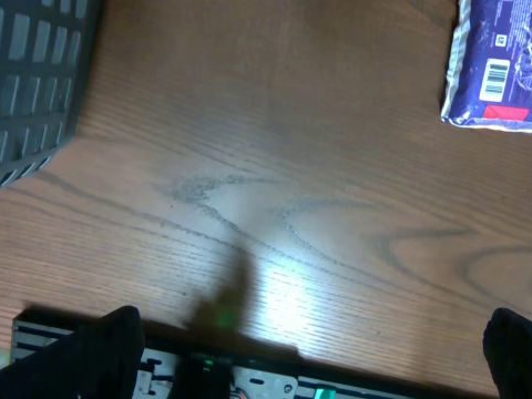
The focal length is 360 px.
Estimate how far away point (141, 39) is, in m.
0.32
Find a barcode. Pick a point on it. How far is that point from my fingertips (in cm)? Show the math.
Where the fingertips would meet: at (307, 327), depth ≈ 9.5 cm
Barcode: at (498, 65), depth ≈ 29.1 cm
Ahead = object depth - fingertip depth = 29.1 - 9.5 = 19.6 cm
Right of the fingertips ≈ 15.3 cm
Down from the fingertips ≈ -14.3 cm
Distance = sqrt(ahead^2 + right^2 + down^2) = sqrt(19.6^2 + 15.3^2 + (-14.3)^2) = 28.7 cm
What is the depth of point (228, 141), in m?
0.35
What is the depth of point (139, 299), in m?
0.38
